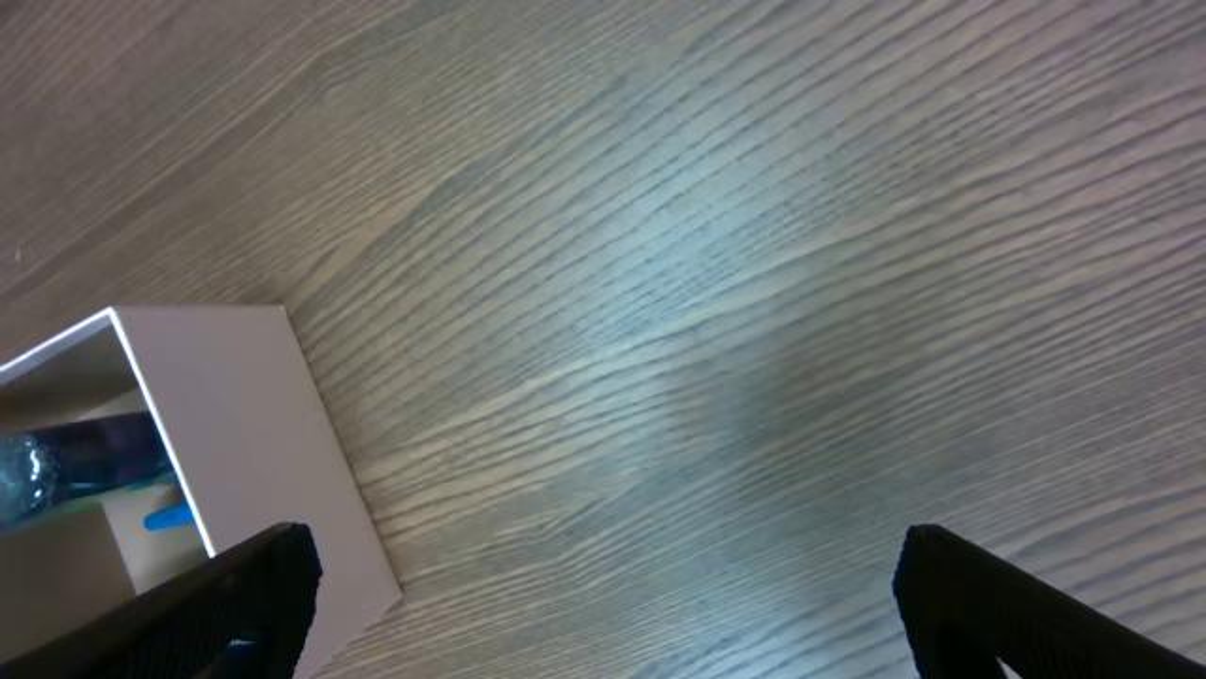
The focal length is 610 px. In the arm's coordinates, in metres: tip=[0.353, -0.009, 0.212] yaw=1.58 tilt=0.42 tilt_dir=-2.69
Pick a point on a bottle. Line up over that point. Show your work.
Bottle: pixel (72, 461)
Going straight down, the gripper lands at: (683, 384)
Gap right in the picture ≈ -0.286 m
Gap up in the picture ≈ -0.035 m
Picture right, in the arm's axes = (cos(yaw), sin(yaw)) = (cos(1.58), sin(1.58)) = (-0.009, 1.000)
Picture up, in the arm's axes = (-sin(yaw), cos(yaw)) = (-1.000, -0.009)
Move = gap right × picture right + gap up × picture up = -0.286 × (-0.009, 1.000) + (-0.035) × (-1.000, -0.009) = (0.038, -0.286) m
Goal = tip + move = (0.353, -0.009) + (0.038, -0.286) = (0.391, -0.295) m
Length of the move = √(0.038² + (-0.286)²) = 0.289 m
Lined up before moving (within 0.02 m)? 0.289 ≥ 0.02, so no
